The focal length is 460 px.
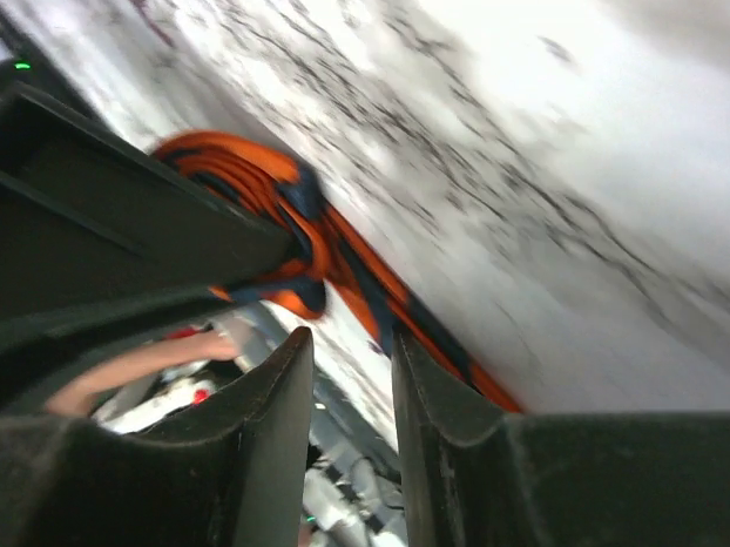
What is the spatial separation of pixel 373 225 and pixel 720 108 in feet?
0.28

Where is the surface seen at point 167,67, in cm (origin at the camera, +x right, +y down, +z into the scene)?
(-7.5, -7.8, 17.4)

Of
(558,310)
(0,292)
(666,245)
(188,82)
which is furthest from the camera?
(188,82)

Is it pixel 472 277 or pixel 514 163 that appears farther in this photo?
pixel 472 277

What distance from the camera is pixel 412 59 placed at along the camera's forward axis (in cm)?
7.6

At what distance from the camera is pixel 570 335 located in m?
0.09

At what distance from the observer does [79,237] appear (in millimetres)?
121

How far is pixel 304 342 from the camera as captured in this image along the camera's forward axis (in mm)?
127

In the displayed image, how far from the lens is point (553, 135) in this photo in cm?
6.4

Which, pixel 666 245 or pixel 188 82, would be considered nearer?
pixel 666 245

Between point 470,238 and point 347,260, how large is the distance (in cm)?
5.8

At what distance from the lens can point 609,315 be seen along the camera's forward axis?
0.254 ft

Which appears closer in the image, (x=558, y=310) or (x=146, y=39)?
(x=558, y=310)

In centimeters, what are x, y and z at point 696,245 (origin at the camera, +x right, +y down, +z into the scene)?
(4.3, -0.4, 5.8)

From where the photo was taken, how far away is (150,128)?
0.26 metres

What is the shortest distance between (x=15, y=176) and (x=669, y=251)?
14.9 centimetres

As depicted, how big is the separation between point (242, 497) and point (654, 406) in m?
0.07

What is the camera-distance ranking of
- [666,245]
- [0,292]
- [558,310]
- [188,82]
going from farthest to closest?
[188,82] > [0,292] > [558,310] > [666,245]

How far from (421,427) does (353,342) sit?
0.15 metres

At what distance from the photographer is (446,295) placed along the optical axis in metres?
0.12

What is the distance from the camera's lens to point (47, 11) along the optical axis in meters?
0.28

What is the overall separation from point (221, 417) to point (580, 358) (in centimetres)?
6.9

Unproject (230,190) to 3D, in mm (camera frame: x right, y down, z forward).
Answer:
(-40, -24, 136)
